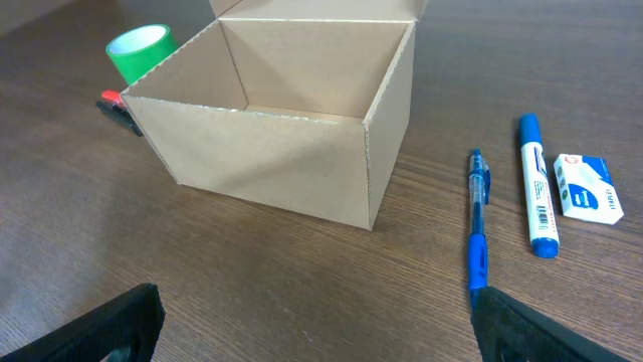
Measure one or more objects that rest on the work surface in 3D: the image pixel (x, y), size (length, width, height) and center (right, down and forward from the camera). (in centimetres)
- small blue white box: [587, 192]; [5.1, 3.3, 1.7]; [19.1, 0.8, 23.9] cm

